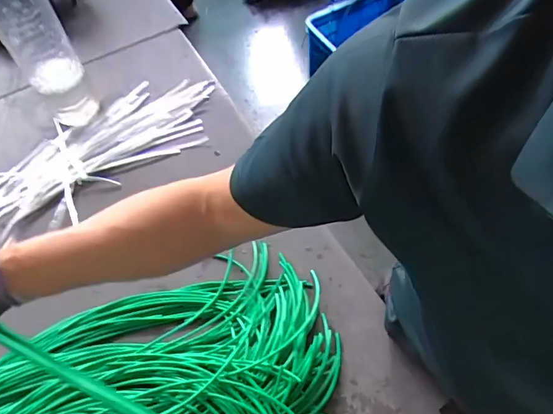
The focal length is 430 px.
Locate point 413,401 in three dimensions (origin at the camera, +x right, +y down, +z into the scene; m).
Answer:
(0.180, 0.256, 0.574)

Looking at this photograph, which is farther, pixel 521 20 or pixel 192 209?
pixel 192 209

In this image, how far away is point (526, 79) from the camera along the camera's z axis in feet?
0.686

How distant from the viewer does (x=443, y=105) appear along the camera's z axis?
0.226 m

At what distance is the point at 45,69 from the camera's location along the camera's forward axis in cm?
74.2

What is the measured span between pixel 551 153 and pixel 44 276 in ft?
1.389

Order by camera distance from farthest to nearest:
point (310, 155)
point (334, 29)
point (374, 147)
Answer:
1. point (334, 29)
2. point (310, 155)
3. point (374, 147)

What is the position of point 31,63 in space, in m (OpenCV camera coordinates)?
(-0.442, -0.259, 0.761)

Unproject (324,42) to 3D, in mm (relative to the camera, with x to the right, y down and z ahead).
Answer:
(192, -661, 1743)

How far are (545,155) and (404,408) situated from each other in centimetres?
47.3

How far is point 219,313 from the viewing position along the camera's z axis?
2.084 ft

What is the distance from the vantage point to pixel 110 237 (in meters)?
0.417

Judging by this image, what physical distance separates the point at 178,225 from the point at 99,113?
0.574 meters

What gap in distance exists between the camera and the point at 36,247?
420 mm

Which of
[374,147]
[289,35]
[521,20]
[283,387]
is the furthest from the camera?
[289,35]

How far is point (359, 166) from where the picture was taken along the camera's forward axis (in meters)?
0.271

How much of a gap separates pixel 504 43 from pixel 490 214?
0.300 feet

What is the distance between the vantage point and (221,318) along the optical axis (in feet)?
2.056

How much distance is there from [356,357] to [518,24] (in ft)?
1.661

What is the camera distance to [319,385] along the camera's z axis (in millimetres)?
577

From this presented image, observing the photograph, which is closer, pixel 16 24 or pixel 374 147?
pixel 374 147

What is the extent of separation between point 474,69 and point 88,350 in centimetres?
58.7

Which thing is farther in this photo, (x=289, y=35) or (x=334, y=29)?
(x=289, y=35)
